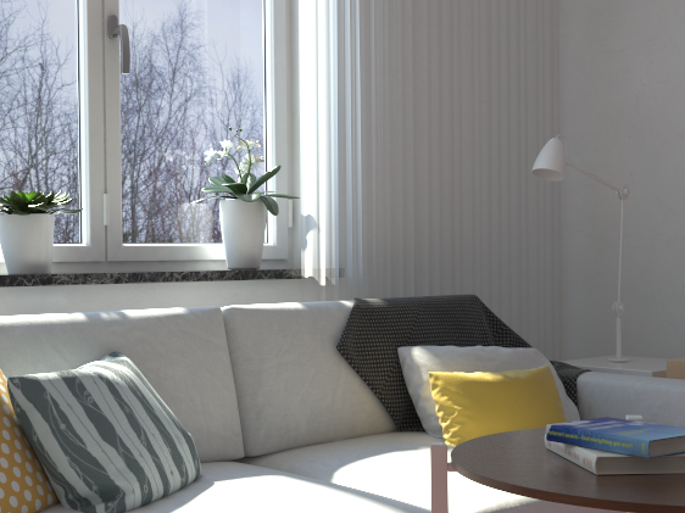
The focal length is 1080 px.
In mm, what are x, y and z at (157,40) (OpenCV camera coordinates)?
(-586, -685, 3404)

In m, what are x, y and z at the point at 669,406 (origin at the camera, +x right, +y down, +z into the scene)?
(0.91, 0.42, 3.11)

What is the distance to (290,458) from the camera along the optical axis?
280 cm

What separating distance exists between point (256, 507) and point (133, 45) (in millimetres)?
1713

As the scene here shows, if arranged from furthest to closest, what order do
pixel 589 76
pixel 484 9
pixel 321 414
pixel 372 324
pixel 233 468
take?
pixel 589 76
pixel 484 9
pixel 372 324
pixel 321 414
pixel 233 468

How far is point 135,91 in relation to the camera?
3347 mm

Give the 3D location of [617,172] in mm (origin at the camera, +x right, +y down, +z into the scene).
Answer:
(1040, -319, 4214)

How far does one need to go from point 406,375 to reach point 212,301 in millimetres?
617

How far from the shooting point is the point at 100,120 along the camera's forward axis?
127 inches

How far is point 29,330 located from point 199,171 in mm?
1174

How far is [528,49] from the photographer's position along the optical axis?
4.16 metres

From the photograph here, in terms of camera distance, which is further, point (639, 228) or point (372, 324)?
point (639, 228)

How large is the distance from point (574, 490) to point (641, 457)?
0.15m

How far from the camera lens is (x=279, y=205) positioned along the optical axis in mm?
3691

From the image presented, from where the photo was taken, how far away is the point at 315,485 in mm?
2412

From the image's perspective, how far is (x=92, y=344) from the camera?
8.34ft

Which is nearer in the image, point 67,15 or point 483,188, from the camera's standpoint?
point 67,15

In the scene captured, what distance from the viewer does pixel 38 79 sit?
312 centimetres

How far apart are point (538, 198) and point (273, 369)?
5.44 ft

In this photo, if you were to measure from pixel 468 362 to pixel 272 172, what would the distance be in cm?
87

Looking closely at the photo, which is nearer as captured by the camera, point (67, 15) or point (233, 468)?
point (233, 468)

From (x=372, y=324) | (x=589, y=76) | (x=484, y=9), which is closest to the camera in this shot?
(x=372, y=324)

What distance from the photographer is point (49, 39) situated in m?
3.14
